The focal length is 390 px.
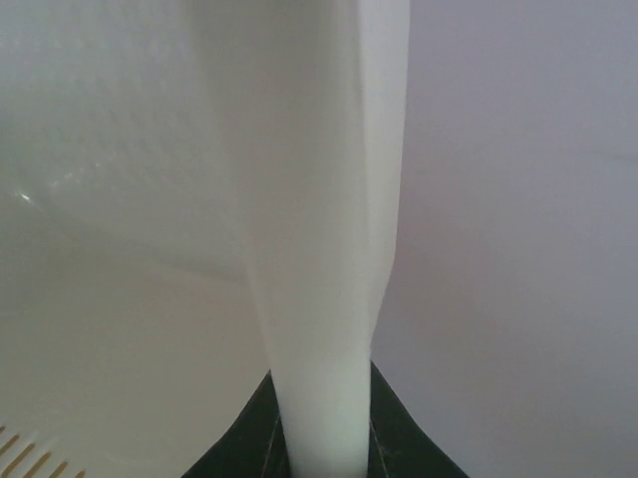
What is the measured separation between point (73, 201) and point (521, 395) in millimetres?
413

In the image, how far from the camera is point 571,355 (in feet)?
1.002

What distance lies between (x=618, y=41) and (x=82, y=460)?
39.3 cm

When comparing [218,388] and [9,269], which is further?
[9,269]

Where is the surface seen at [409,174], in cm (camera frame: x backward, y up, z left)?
(-36.6, 6.2, -8.3)

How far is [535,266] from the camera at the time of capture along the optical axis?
1.011ft

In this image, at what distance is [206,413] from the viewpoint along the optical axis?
21.7cm

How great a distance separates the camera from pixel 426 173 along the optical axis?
1.161 feet

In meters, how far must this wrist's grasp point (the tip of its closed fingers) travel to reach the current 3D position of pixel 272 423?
0.036

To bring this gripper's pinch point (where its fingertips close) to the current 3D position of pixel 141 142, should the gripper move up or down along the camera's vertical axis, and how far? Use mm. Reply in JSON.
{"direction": "up", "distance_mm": 101}

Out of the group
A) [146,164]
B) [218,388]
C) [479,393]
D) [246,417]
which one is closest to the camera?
[246,417]

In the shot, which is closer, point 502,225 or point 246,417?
point 246,417

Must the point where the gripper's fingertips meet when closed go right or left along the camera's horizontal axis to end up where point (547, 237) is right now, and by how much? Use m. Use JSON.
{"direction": "right", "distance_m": 0.174}

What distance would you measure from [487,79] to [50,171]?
34.6 centimetres

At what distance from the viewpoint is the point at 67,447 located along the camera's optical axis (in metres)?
0.204

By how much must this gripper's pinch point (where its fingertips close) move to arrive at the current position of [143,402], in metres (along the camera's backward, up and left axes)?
(-0.129, -0.061, 0.104)

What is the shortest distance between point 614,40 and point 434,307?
0.248 meters

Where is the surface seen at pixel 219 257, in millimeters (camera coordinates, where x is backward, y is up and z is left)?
(-291, -13, 75)

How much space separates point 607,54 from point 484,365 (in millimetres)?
263

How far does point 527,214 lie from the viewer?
0.994ft

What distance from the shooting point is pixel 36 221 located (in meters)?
0.308

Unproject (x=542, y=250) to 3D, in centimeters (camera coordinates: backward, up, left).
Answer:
(-30.2, -0.8, -17.3)

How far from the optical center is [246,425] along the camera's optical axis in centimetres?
6.0

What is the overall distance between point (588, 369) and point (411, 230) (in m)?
0.182

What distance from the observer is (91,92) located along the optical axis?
265 mm

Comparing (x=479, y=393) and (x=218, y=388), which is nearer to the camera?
(x=218, y=388)

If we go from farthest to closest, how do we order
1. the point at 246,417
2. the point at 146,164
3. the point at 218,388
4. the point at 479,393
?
the point at 479,393 > the point at 146,164 > the point at 218,388 > the point at 246,417
